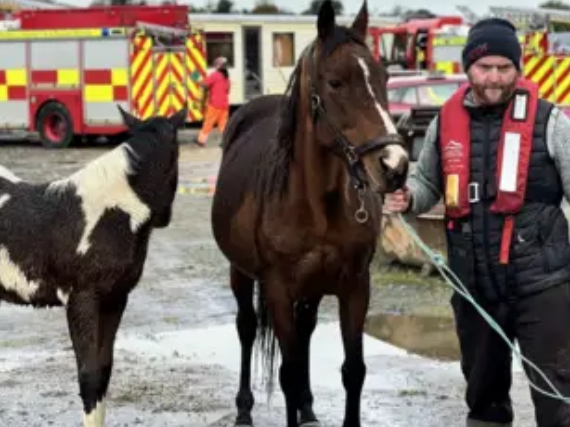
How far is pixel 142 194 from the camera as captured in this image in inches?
213

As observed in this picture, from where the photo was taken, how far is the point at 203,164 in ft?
66.2

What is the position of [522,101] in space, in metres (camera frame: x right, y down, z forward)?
(0.85, -0.40, 4.37)

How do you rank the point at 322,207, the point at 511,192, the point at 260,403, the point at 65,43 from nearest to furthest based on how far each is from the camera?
1. the point at 511,192
2. the point at 322,207
3. the point at 260,403
4. the point at 65,43

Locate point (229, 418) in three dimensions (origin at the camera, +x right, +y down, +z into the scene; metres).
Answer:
(-0.29, 1.08, 6.53)

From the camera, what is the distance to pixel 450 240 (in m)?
4.61

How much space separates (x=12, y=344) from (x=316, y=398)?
8.32 feet

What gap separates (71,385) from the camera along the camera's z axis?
7238mm

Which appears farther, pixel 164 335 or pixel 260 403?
pixel 164 335

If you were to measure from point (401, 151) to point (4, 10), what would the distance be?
85.8 feet

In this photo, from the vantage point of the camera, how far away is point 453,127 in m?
4.51

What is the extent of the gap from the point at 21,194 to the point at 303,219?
1.37 meters

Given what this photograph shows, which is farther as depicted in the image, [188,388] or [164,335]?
[164,335]

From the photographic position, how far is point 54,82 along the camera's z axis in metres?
25.5

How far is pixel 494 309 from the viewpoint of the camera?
14.9 feet

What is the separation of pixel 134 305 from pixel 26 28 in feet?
56.1

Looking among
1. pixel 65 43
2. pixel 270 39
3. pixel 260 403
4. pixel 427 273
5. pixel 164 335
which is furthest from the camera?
pixel 270 39

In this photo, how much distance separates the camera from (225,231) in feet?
20.4

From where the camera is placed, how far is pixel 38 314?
9442 mm

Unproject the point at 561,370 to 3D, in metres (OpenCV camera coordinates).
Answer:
(0.98, 0.55, 4.37)

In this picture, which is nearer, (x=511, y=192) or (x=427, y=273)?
(x=511, y=192)

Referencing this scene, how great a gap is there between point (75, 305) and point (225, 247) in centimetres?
113

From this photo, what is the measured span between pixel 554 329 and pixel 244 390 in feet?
7.40
